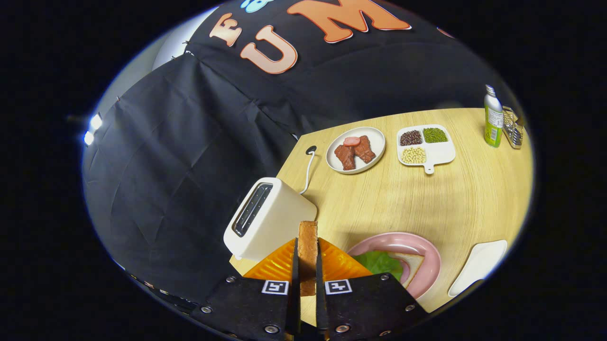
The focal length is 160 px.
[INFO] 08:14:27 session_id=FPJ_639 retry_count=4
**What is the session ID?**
FPJ_639

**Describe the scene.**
A gripper holds a brown, slice-like item above a table set with food and a small appliance. Several dishes of food are laid out, with a bottle near the far edge. Dark fabric with large colorful letters hangs behind.

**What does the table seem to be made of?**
Light-colored wood

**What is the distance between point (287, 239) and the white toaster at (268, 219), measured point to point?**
0.085 m

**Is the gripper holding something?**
Yes, it is holding a brown, slice-like item.

